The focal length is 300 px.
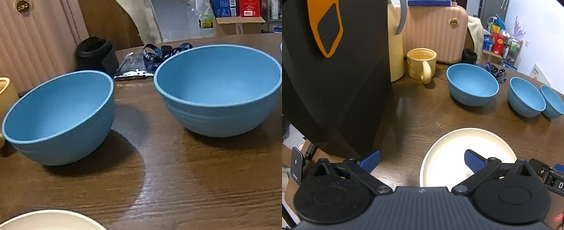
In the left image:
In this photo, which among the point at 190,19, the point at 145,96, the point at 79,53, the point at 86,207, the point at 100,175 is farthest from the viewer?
the point at 190,19

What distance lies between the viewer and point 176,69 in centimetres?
40.4

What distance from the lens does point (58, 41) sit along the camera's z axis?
51.1 centimetres

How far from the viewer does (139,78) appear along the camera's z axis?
20.84 inches

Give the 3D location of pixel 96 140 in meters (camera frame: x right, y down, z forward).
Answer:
(-0.053, 0.029, 0.358)

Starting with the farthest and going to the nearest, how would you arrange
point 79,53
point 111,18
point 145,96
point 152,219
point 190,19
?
1. point 190,19
2. point 111,18
3. point 79,53
4. point 145,96
5. point 152,219

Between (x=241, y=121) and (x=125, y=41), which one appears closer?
(x=241, y=121)

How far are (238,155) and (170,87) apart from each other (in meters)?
0.125

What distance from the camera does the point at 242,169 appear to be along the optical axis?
31.6 cm

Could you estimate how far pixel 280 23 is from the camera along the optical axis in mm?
1949

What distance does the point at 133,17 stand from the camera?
0.740m

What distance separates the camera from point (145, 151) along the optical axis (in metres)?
0.375

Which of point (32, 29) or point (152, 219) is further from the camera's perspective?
point (32, 29)

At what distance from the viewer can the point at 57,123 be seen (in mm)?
435

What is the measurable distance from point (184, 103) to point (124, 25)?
50.9 cm

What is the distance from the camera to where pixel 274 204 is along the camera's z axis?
0.882 feet

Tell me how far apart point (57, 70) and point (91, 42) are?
83 millimetres

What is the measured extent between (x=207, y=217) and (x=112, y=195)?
0.111 metres

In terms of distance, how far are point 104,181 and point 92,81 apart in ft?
0.483

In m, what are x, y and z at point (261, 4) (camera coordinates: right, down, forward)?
(0.807, -0.818, 1.892)

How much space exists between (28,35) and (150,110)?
0.852ft

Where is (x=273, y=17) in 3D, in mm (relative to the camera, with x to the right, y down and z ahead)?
(903, -740, 1923)

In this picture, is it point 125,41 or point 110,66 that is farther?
point 125,41
